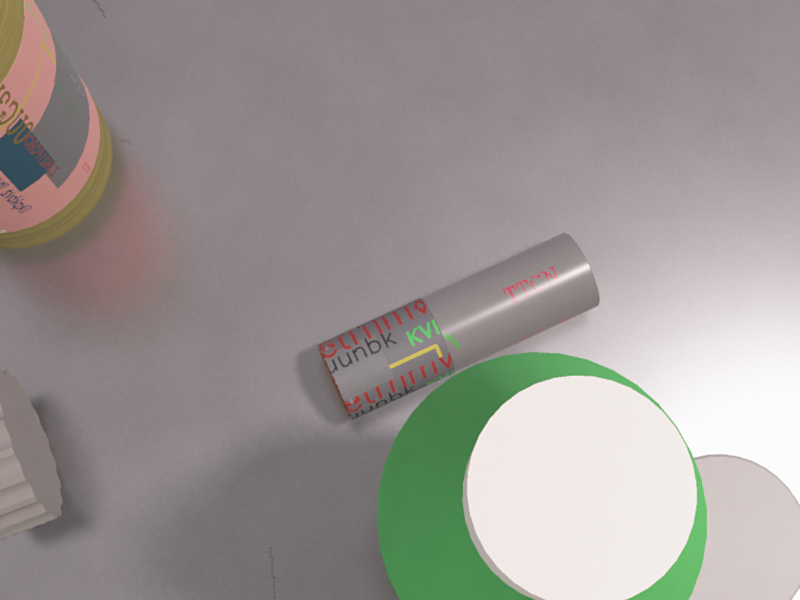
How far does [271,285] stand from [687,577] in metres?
0.162

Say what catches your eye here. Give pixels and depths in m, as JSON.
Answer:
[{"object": "bottle", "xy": [541, 489], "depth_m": 0.166}]

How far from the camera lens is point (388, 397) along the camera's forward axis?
1.036ft

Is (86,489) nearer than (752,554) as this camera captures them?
No

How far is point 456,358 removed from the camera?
1.036 feet

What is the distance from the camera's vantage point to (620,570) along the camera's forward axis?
0.537 feet

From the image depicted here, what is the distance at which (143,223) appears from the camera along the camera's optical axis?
0.341 m

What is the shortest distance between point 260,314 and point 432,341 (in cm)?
5.1

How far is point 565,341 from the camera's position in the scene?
0.334 m

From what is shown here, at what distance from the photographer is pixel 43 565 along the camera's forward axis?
12.62 inches

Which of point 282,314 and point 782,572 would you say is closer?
point 782,572

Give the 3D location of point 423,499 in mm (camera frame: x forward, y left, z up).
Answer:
(198, -4, -31)

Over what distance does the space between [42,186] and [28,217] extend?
0.047ft

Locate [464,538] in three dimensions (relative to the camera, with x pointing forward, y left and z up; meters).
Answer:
(0.186, -0.009, -0.035)

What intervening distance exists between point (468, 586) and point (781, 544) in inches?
5.42

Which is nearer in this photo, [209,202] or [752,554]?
[752,554]

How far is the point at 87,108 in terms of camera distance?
0.319m

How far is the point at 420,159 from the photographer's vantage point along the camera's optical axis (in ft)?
1.133
